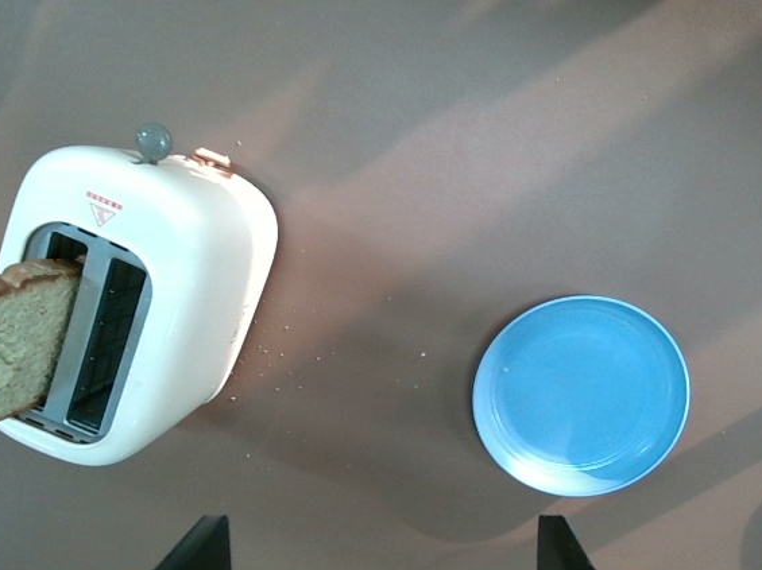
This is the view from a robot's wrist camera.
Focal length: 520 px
The toaster at (173, 235) is how far from the blue plate at (583, 383)?
About 37.6 centimeters.

How much is the width of the blue plate?
About 20.0 centimeters.

what depth is the slice at
About 32.0 centimeters.

